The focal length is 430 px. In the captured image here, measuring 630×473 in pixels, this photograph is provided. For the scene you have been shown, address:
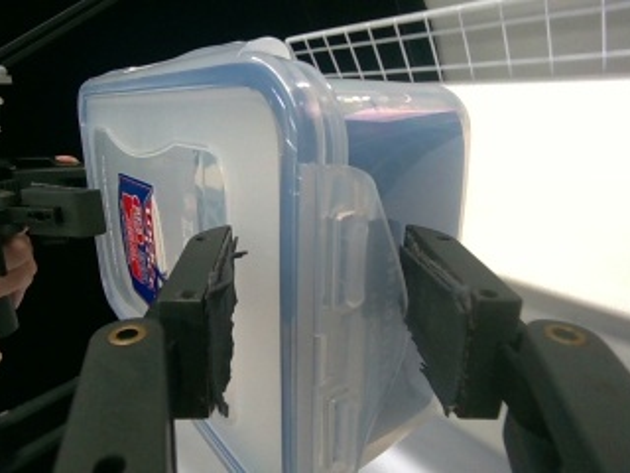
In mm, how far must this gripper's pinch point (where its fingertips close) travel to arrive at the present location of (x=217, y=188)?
41

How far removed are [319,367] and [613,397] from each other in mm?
53

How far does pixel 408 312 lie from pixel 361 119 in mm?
46

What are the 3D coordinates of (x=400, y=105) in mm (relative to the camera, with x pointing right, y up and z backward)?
(22, 33, -111)

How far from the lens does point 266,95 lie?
89 millimetres

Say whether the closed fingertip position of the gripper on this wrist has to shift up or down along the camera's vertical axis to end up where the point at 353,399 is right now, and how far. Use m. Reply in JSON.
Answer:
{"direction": "down", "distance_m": 0.029}

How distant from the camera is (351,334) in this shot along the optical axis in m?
0.10

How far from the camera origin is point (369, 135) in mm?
101

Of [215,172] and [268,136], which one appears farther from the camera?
[215,172]

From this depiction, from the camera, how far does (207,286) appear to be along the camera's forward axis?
0.07 metres

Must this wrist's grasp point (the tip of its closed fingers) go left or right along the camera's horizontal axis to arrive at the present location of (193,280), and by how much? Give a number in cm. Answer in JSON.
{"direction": "left", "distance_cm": 2.2}

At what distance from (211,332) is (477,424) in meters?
0.31

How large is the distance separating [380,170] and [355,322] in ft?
0.12

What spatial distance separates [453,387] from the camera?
0.08m

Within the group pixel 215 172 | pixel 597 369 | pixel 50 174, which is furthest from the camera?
pixel 50 174

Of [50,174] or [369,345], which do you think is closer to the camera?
[369,345]

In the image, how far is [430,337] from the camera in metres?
0.09

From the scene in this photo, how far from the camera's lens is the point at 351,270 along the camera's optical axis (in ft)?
0.30

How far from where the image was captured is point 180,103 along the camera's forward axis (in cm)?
14.4

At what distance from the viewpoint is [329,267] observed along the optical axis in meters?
0.09

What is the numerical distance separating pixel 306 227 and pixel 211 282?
0.02 m

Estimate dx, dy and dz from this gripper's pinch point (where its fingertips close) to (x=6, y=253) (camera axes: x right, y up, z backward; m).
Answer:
(-0.205, -0.003, -0.154)

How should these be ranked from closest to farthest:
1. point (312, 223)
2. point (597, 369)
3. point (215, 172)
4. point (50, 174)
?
point (597, 369), point (312, 223), point (215, 172), point (50, 174)

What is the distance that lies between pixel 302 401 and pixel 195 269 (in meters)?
0.04

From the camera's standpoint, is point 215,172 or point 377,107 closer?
point 377,107

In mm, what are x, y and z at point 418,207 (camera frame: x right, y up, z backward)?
(28, 8, -121)

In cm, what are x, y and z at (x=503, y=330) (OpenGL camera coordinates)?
(3.1, -1.6, -7.4)
